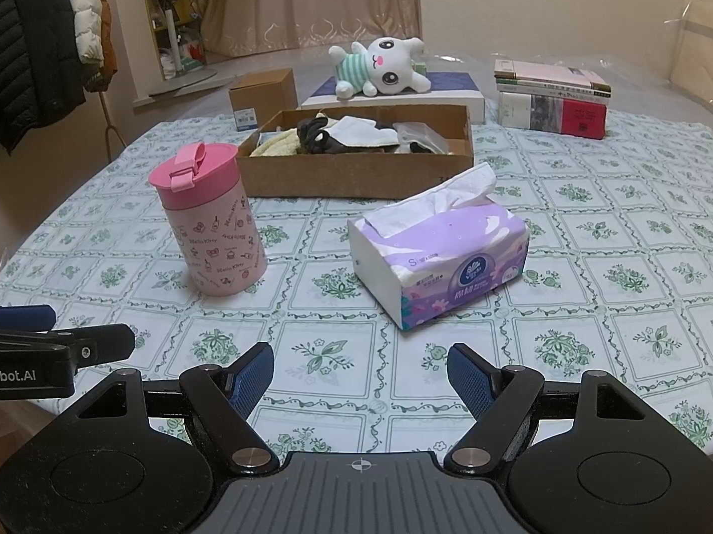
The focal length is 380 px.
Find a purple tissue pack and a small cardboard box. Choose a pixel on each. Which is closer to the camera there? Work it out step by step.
Purple tissue pack: pixel (442, 259), depth ≈ 27.8 cm
Small cardboard box: pixel (262, 97), depth ≈ 73.2 cm
Depths: 27.8 < 73.2
Closer: purple tissue pack
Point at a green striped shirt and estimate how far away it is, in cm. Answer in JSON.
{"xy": [352, 69], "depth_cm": 65.4}
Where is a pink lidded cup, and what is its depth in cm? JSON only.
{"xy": [207, 224], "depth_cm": 32.2}
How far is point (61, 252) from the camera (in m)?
0.472
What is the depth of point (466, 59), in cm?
120.7
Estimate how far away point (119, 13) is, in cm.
126.7
